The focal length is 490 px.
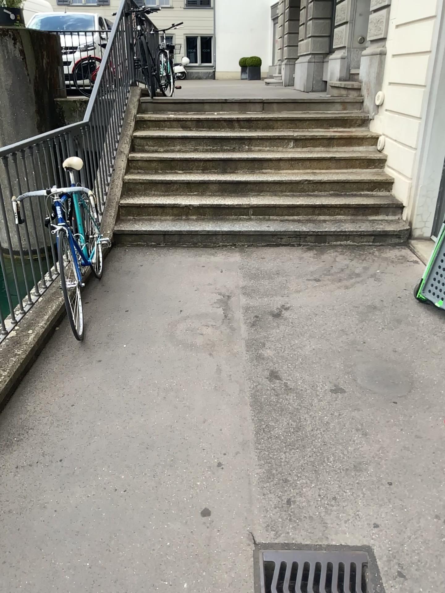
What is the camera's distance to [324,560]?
1.75m

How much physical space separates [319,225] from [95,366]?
9.54 feet

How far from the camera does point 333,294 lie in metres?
3.67

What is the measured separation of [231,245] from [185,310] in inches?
54.3

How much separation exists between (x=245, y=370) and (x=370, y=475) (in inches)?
36.3

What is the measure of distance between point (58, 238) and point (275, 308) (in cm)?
153

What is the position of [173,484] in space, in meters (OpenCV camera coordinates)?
(-0.19, 0.79, 2.01)

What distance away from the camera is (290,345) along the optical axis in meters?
3.01

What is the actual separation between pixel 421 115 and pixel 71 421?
153 inches

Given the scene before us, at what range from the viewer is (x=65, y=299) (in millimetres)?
3273

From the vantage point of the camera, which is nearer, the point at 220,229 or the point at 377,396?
the point at 377,396

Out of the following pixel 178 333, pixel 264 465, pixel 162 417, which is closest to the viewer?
pixel 264 465

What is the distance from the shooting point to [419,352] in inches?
114

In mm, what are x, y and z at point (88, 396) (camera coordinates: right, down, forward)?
(-686, 545, 2533)

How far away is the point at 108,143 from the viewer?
4656mm

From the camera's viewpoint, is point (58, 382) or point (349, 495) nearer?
point (349, 495)

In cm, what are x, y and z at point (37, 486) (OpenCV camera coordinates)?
(-74, 79, 199)

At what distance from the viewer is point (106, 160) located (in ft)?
15.0

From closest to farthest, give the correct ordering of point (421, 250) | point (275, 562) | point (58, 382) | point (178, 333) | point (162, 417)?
point (275, 562), point (162, 417), point (58, 382), point (178, 333), point (421, 250)

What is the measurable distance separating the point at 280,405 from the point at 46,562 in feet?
4.09

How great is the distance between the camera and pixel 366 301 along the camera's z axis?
11.6ft

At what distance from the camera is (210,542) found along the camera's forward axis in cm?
176
